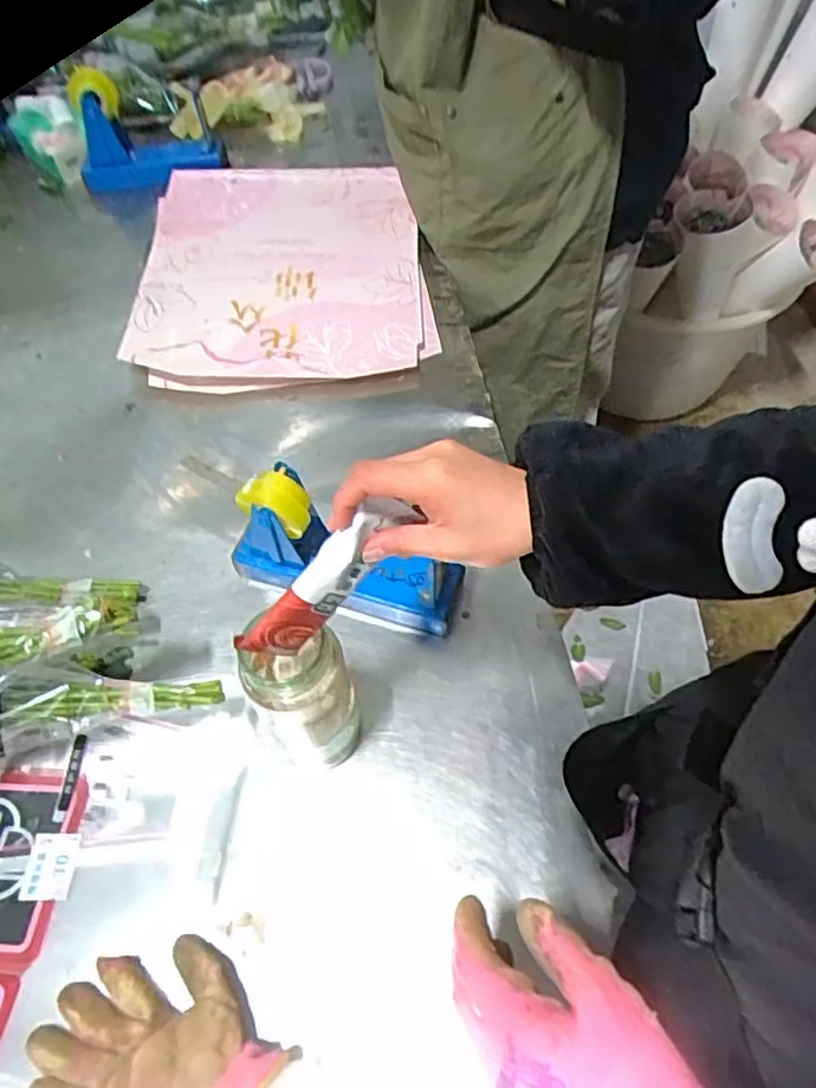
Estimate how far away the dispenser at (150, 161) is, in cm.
91.9
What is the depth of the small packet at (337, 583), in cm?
41.3
